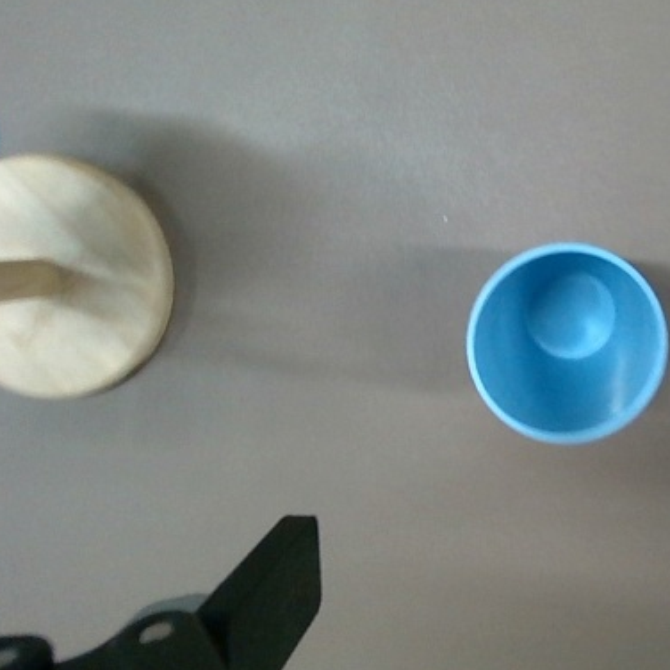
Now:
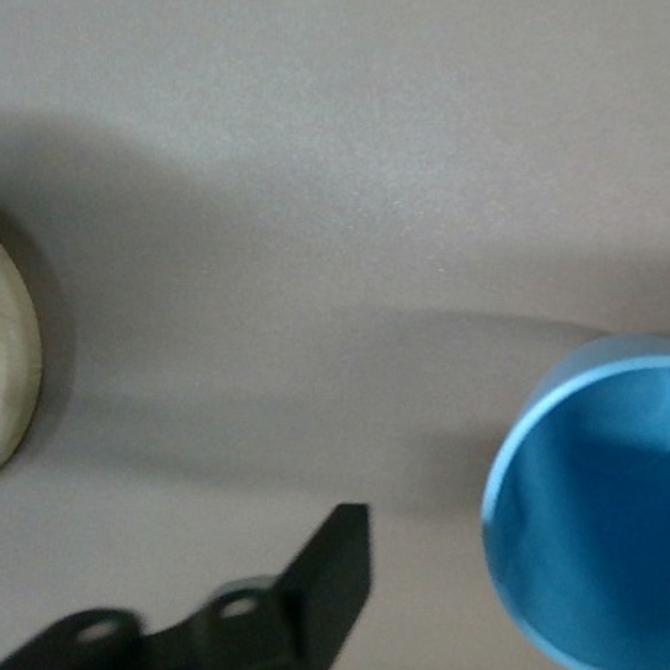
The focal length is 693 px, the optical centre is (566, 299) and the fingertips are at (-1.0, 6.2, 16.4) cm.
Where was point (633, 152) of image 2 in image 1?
[576, 135]
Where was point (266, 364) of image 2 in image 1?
[327, 287]
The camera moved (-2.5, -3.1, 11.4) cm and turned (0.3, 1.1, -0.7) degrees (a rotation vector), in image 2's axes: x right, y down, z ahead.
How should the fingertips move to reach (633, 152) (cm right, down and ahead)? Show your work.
Same point in image 1: (576, 135)
Lens distortion: small
Without the rotation = (576, 135) rotated by (-0.3, -1.1, 0.7) degrees = (565, 139)
Shift in x = 565 - 633 = -68 px
Pixels from centre = 565 - 566 = -1 px
Depth = (focal length · move right - pixels from centre · move ahead) / shift = (693 · (-2.5) - (-1) · 11.4) / (-68) = (-1732.5 - (-11.4)) / (-68) = -1721.1 / (-68) = 25.3 cm
Right of the camera = (x - centre x) · depth / focal length = (633 - 566) · 25.3 / 693 = 2.4 cm
Down from the camera = (y - centre y) · depth / focal length = (152 - 299) · 25.3 / 693 = -5.4 cm
From the fingertips = (right, down, depth) - fingertips = (2.4, -5.4, 25.3) - (-1.0, 6.2, 16.4) = (3.4, -11.6, 8.9) cm
Between the fingers? no
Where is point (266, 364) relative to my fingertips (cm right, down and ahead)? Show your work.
Same point in image 1: (327, 287)
Lens distortion: small
Without the rotation = (327, 287) rotated by (-0.3, -1.1, 0.7) degrees = (312, 288)
Shift in y = 288 - 364 = -76 px
Pixels from centre = 288 - 299 = -11 px
Depth = (focal length · move down - pixels from centre · move ahead) / shift = (693 · (-3.1) - (-11) · 11.4) / (-76) = (-2148.3 - (-125.4)) / (-76) = -2022.9 / (-76) = 26.6 cm
Right of the camera = (x - centre x) · depth / focal length = (266 - 566) · 26.6 / 693 = -11.5 cm
Down from the camera = (y - centre y) · depth / focal length = (364 - 299) · 26.6 / 693 = 2.5 cm
From the fingertips = (right, down, depth) - fingertips = (-11.5, 2.5, 26.6) - (-1.0, 6.2, 16.4) = (-10.5, -3.7, 10.2) cm
Between the fingers? no
